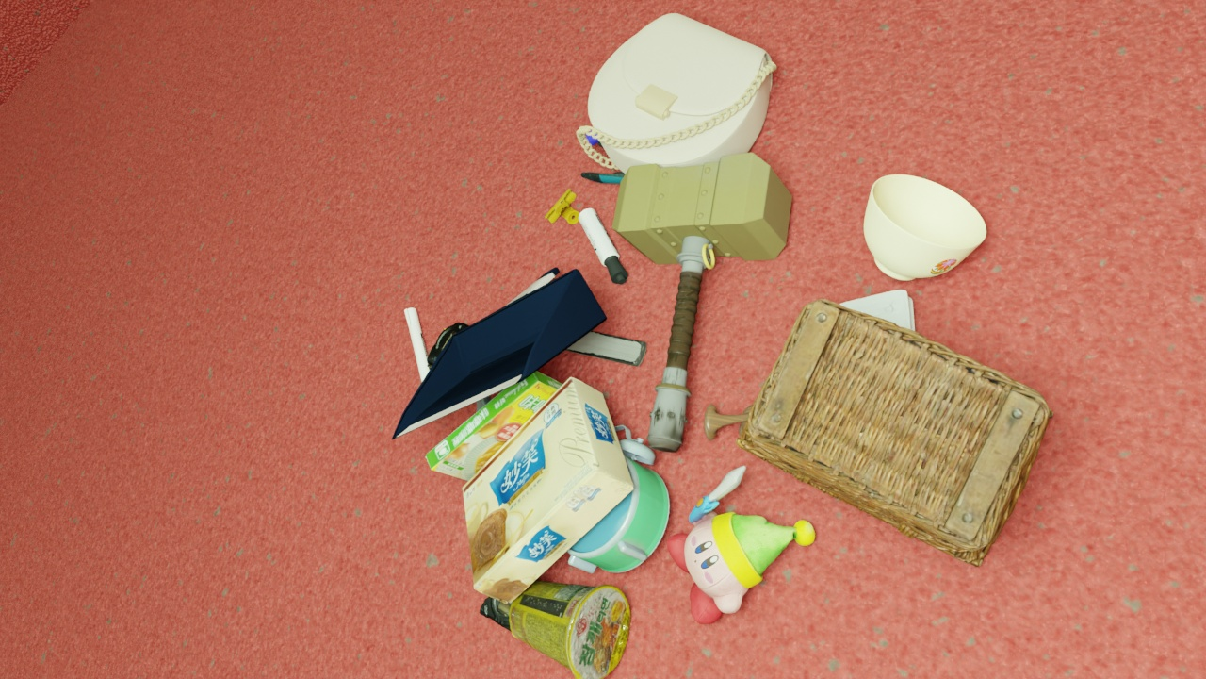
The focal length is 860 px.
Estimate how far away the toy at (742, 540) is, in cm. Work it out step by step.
Opposite edges: (694, 619), (806, 520)
Real span across the view ≈ 15.1 cm
Span in the image = √((806 − 694)² + (619 − 520)²) = 149 px
Depth = focal length × real span ÷ span in the image = 860 × 15.1 ÷ 149 = 87.2 cm
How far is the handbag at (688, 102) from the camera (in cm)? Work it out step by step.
Opposite edges: (589, 92), (769, 92)
Real span across the view ≈ 22.6 cm
Span in the image = 769 − 589 = 180 px
Depth = focal length × real span ÷ span in the image = 860 × 22.6 ÷ 180 = 108.0 cm
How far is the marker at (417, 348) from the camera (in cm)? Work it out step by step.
Opposite edges: (409, 307), (425, 376)
Real span across the view ≈ 10.2 cm
Span in the image = √((425 − 409)² + (376 − 307)²) = 71 px
Depth = focal length × real span ÷ span in the image = 860 × 10.2 ÷ 71 = 123.5 cm
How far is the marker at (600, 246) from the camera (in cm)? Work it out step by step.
Opposite edges: (583, 209), (623, 283)
Real span across the view ≈ 11.0 cm
Span in the image = √((623 − 583)² + (283 − 209)²) = 84 px
Depth = focal length × real span ÷ span in the image = 860 × 11.0 ÷ 84 = 112.6 cm
